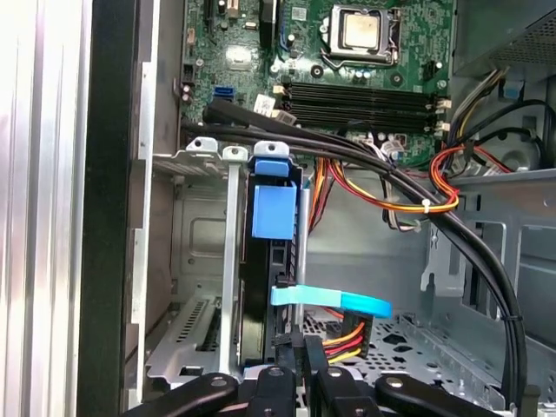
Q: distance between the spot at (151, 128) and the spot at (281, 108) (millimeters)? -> About 163 millimeters, straight-line.
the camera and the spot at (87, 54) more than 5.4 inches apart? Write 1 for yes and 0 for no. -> 1
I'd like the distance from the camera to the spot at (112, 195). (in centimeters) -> 14.9 centimeters, roughly.
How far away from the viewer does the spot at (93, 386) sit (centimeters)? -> The spot at (93, 386) sits about 15.1 centimeters away.
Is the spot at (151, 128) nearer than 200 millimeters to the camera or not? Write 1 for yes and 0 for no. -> 1
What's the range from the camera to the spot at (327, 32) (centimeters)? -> I'd estimate 30.9 centimeters.
